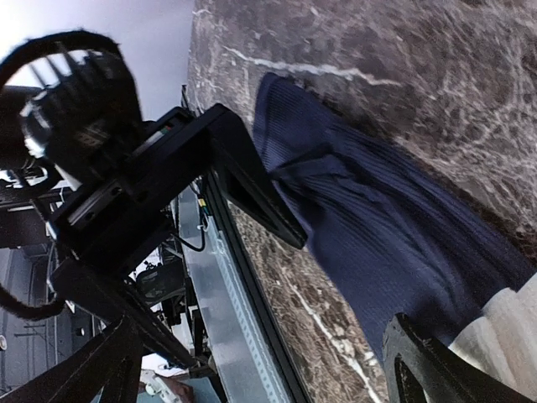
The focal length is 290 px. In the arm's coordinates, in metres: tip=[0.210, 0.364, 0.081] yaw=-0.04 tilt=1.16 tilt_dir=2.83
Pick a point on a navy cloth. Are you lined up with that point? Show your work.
Navy cloth: pixel (401, 248)
Where the gripper would land if lowered straight down: (391, 300)
Offset right in the picture ~ 0.001 m
Offset up in the picture ~ 0.027 m
Picture right, in the arm's axes = (cos(yaw), sin(yaw)) = (cos(-0.04), sin(-0.04)) = (0.999, -0.040)
Picture up, in the arm's axes = (-sin(yaw), cos(yaw)) = (0.040, 0.999)
Move = offset right * picture right + offset up * picture up = 0.001 * (0.999, -0.040) + 0.027 * (0.040, 0.999) = (0.002, 0.027) m
Target = tip + move = (0.210, 0.364) + (0.002, 0.027) = (0.212, 0.391) m
Distance to move = sqrt(0.002**2 + 0.027**2) = 0.027 m
Lined up (within 0.02 m)? 0.027 >= 0.02, so no
